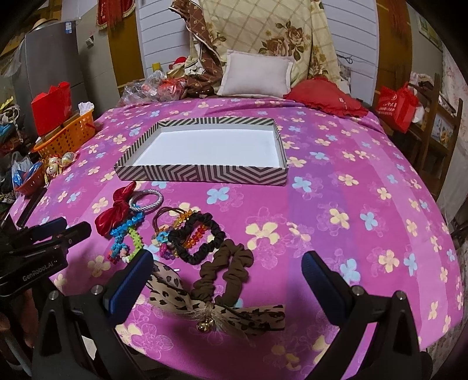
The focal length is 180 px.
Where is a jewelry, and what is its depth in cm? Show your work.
Pixel: (177, 236)
Edge pixels: (177, 253), (216, 222)
Size in the image = √((216 − 177)² + (253 − 222)²) = 50 px
Actual size ≈ 6.2 cm
Distance from the camera = focal length × actual size / size in the image = 180 × 6.2 / 50 = 22.3 cm
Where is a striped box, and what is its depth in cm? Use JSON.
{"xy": [192, 173], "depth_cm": 29.1}
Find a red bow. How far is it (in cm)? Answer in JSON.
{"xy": [114, 215], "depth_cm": 23.5}
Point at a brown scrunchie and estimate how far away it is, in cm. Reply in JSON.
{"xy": [236, 275], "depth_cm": 16.9}
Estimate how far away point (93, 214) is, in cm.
26.9
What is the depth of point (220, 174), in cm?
28.6
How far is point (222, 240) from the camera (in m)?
0.21
